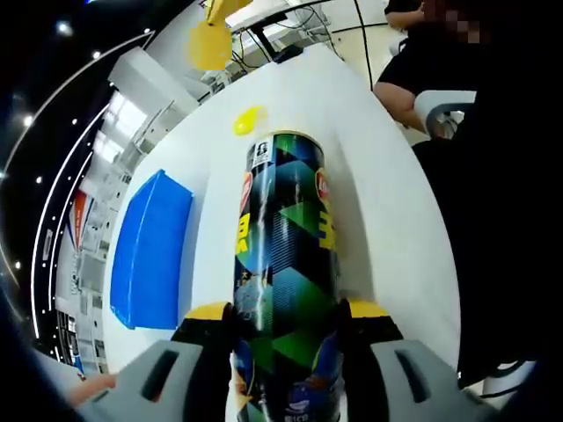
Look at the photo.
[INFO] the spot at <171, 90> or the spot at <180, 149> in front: the spot at <180, 149>
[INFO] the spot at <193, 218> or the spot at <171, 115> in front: the spot at <193, 218>
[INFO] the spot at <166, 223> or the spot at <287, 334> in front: the spot at <287, 334>
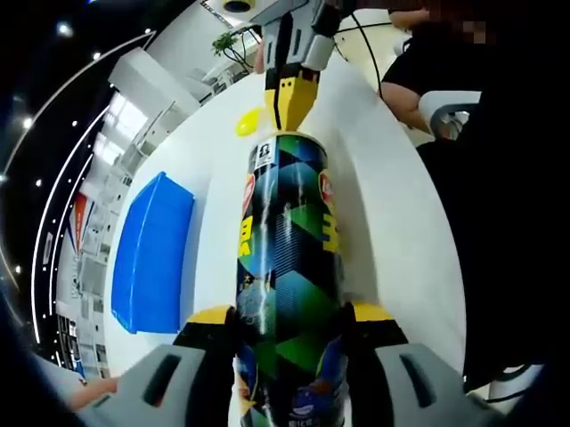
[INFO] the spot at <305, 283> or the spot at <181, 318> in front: the spot at <305, 283>
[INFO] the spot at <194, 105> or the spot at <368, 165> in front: the spot at <368, 165>
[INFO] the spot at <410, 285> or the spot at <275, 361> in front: the spot at <275, 361>
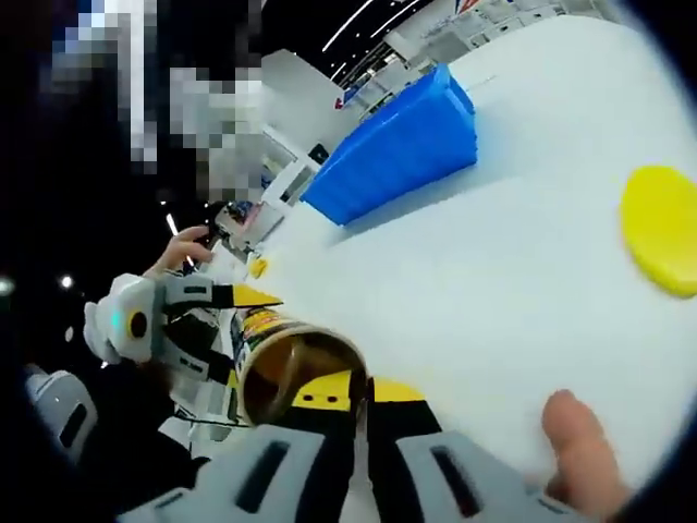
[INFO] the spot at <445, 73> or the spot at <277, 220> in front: the spot at <445, 73>
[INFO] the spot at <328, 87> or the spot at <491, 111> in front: the spot at <491, 111>
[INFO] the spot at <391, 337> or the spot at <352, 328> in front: the spot at <391, 337>
